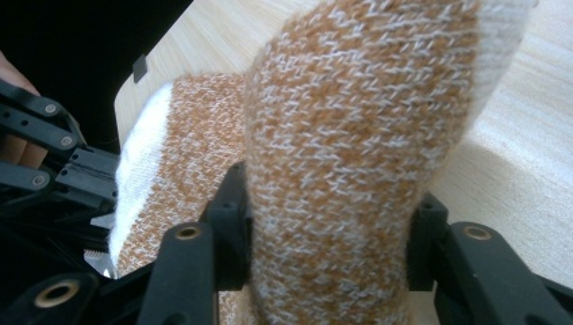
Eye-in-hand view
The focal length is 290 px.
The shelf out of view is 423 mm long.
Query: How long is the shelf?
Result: 423 mm
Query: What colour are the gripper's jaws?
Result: The gripper's jaws are black.
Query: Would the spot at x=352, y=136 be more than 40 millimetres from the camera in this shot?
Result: Yep
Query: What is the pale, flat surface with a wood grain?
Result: It is a tabletop.
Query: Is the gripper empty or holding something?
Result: Holding something
